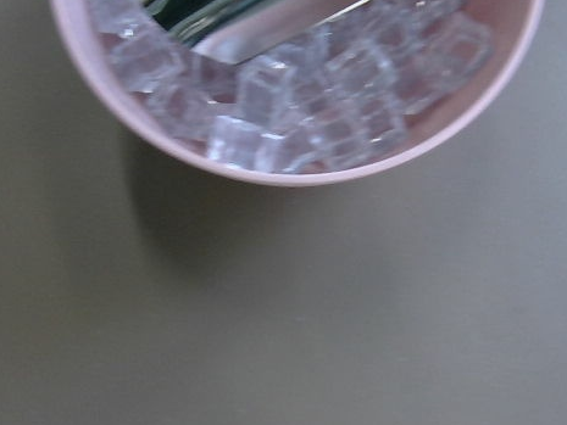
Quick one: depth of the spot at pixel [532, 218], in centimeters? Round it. I'd say 31 cm.
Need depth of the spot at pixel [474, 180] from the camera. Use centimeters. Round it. The camera is 31 cm from the spot at pixel [474, 180].
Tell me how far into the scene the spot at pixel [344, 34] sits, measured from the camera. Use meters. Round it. 0.26 m from the camera.
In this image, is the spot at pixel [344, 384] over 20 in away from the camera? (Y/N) N
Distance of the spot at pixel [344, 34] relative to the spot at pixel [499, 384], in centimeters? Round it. About 19 cm.
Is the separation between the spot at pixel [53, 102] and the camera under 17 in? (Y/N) Y
